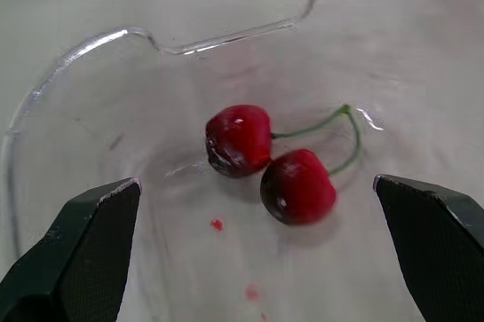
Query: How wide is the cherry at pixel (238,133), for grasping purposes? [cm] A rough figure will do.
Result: 3 cm
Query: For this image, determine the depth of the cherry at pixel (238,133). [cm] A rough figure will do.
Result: 14 cm
